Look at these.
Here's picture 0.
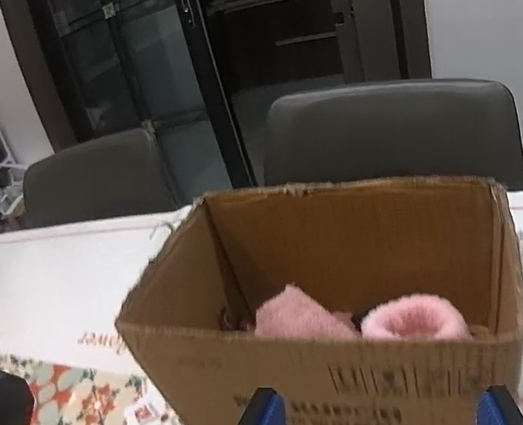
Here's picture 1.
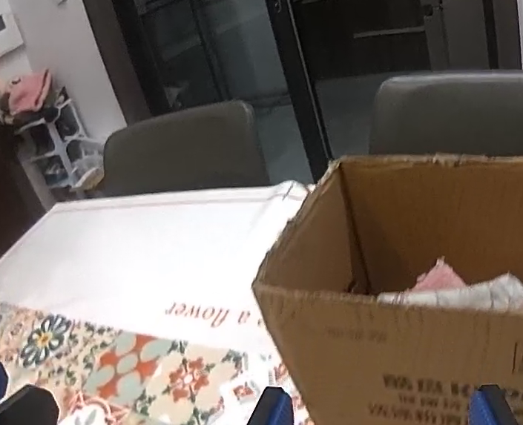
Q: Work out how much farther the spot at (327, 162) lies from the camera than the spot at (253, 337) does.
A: 1.336 meters
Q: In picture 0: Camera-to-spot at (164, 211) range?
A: 0.770 meters
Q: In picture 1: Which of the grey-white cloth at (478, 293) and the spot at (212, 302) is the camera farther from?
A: the spot at (212, 302)
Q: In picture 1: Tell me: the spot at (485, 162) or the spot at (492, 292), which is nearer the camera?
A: the spot at (492, 292)
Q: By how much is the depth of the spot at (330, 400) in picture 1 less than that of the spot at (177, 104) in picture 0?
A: 1.495 meters
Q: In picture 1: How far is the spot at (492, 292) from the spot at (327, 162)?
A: 1.585 meters
